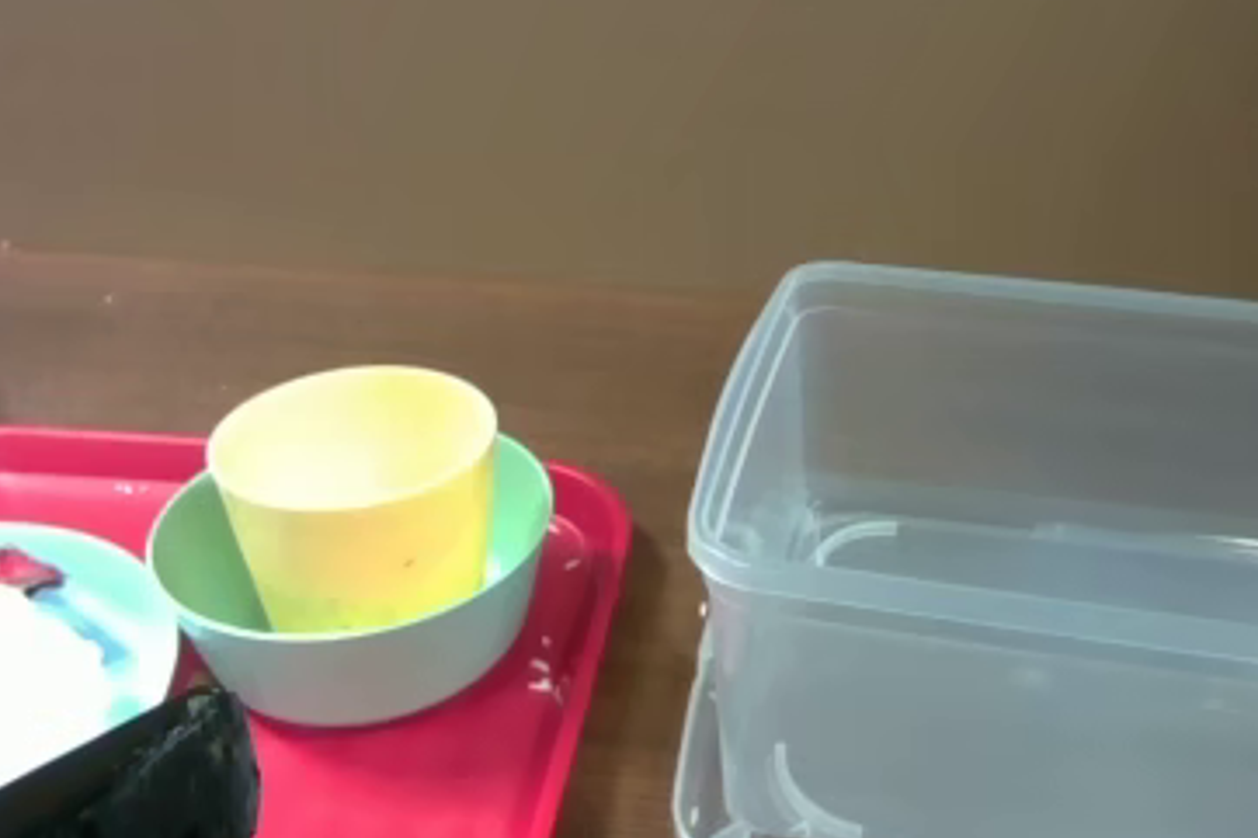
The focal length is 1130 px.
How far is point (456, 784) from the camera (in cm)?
31.4
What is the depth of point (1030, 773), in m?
0.263
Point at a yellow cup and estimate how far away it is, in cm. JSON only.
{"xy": [356, 453], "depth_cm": 32.9}
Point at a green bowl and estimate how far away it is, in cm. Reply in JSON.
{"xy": [356, 676], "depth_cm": 30.8}
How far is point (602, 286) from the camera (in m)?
0.626
